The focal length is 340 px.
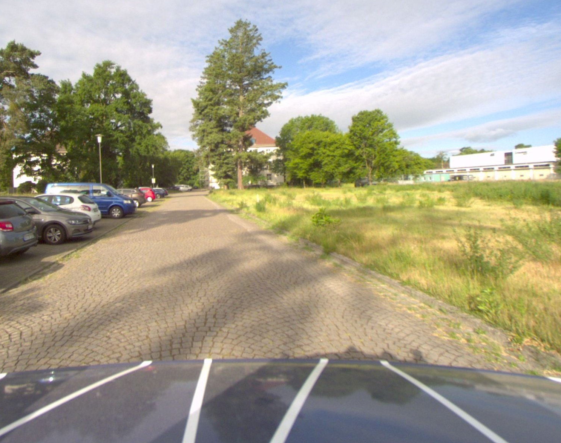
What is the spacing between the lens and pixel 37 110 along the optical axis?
44305 mm

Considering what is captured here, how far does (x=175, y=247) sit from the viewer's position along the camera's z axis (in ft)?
29.7

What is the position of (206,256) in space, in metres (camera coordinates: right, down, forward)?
(-1.79, 0.84, 8.07)

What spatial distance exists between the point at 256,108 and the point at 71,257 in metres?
56.5

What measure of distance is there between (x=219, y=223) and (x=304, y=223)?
4263 mm

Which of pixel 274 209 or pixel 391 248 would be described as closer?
pixel 391 248

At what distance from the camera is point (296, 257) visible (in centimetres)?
845

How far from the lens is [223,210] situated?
891 inches

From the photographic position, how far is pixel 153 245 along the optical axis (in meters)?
9.32

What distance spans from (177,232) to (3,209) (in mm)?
5767

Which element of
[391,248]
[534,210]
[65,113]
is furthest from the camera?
[65,113]

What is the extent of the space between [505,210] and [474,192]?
7.48m

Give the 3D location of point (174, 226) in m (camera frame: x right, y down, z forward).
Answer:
(-4.34, 0.24, 13.39)

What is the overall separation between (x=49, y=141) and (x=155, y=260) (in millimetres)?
47166

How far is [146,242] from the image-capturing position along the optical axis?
32.8 ft

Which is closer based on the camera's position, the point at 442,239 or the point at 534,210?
the point at 442,239

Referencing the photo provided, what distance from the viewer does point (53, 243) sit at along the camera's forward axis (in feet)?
29.2

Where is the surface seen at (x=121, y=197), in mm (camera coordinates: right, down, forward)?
(-8442, -1190, 16951)

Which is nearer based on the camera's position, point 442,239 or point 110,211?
point 442,239

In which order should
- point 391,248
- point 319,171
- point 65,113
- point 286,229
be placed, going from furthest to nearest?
1. point 319,171
2. point 65,113
3. point 286,229
4. point 391,248

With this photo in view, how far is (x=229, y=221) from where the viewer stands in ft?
51.4

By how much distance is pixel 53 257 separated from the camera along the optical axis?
812 cm

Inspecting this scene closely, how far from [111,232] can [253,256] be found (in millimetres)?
7318
